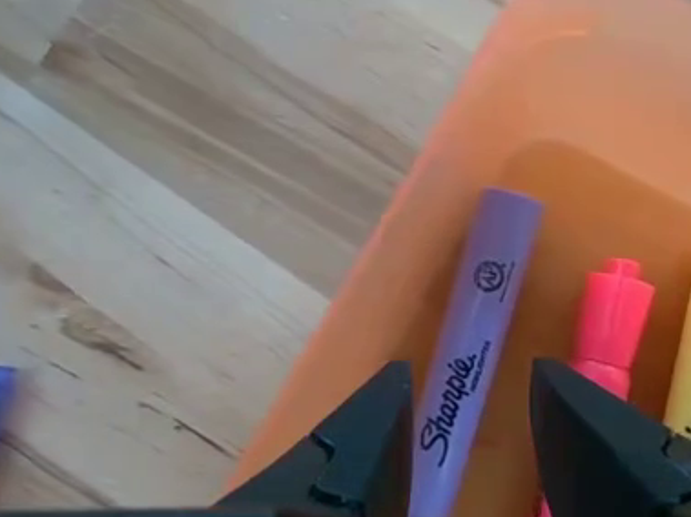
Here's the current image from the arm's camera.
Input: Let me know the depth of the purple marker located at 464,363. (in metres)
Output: 0.15 m.
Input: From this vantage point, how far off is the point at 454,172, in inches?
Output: 7 in.
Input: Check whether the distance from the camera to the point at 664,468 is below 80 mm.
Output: Yes.
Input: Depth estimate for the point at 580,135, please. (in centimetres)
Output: 17 cm.
